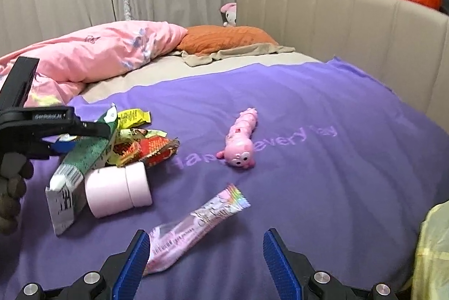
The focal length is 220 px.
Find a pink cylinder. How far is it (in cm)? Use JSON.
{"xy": [119, 191], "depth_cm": 21.2}
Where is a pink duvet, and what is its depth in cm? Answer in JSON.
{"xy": [79, 57], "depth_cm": 53.1}
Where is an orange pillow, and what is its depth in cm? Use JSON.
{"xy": [223, 37], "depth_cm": 73.6}
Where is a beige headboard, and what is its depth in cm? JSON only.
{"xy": [350, 17], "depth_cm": 50.7}
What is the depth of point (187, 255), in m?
0.18
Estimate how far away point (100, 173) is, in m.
0.21
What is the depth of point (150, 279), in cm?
17.1
